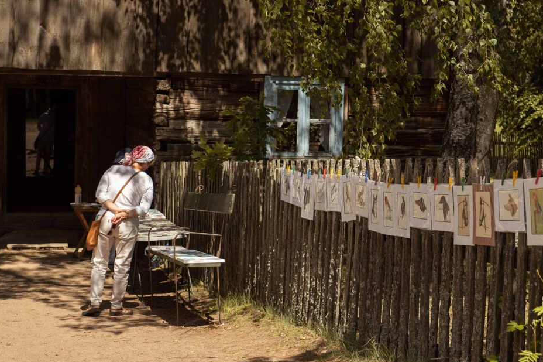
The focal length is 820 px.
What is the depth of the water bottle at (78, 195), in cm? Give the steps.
Endpoints: (78, 184), (77, 204)
Physical size ≈ 30.8 cm
Apparent size = √((78 − 77)² + (204 − 184)²) = 20 px
Distance from the camera = focal length × physical size ÷ apparent size = 820 × 30.8 ÷ 20 = 1262.8 cm
